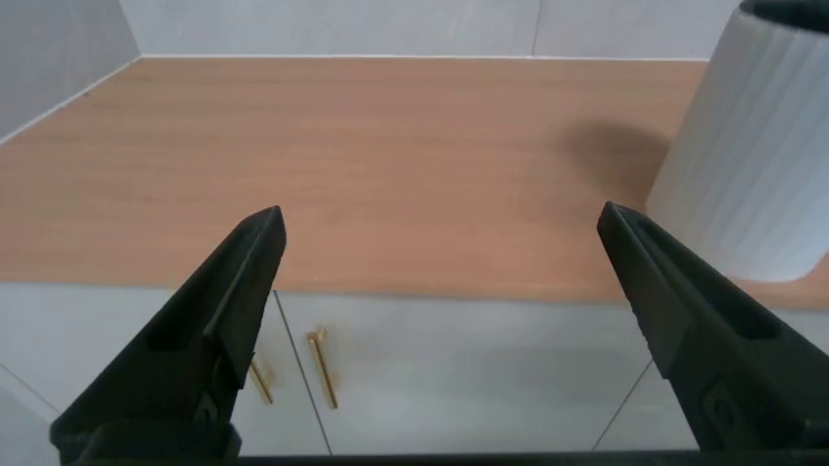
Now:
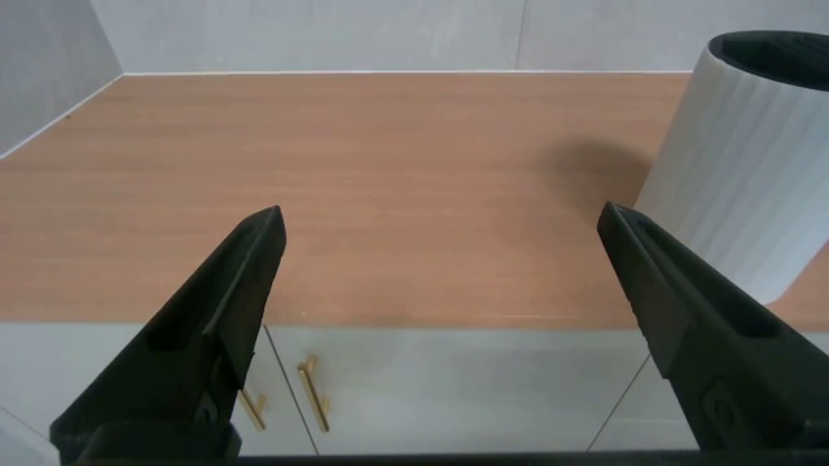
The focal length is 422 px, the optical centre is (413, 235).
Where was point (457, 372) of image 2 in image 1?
[468, 348]
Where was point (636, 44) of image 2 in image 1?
[656, 31]
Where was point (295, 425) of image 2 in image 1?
[303, 403]
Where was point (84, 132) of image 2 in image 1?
[102, 109]
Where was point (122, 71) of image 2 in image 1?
[140, 53]
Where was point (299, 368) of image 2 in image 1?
[309, 337]
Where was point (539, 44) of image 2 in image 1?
[556, 30]
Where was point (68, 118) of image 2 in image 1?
[86, 96]
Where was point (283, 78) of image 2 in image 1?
[298, 61]
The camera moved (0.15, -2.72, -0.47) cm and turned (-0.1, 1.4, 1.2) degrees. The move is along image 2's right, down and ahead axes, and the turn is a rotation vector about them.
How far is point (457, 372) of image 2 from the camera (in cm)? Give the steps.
In image 1: (468, 348)
Lens distortion: small
Without the rotation = (468, 348) rotated by (0.1, -1.4, -1.2) degrees = (460, 346)
Disparity in y = 346 − 372 = -26 px
Pixels from centre = 346 − 235 = 111 px
Depth = (focal length × move down − pixels from centre × move ahead) ÷ disparity = (422 × (-2.72) − 111 × (-0.47)) ÷ (-26) = (-1147.84 − (-52.17)) ÷ (-26) = -1095.67 ÷ (-26) = 42.1 cm
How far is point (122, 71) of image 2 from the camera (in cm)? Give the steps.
In image 1: (140, 53)
Lens distortion: small
Without the rotation = (140, 53) rotated by (0.1, -1.4, -1.2) degrees = (121, 55)
Disparity in y = 55 − 71 = -16 px
Pixels from centre = 55 − 235 = -180 px
Depth = (focal length × move down − pixels from centre × move ahead) ÷ disparity = (422 × (-2.72) − (-180) × (-0.47)) ÷ (-16) = (-1147.84 − 84.6) ÷ (-16) = -1232.44 ÷ (-16) = 77.0 cm
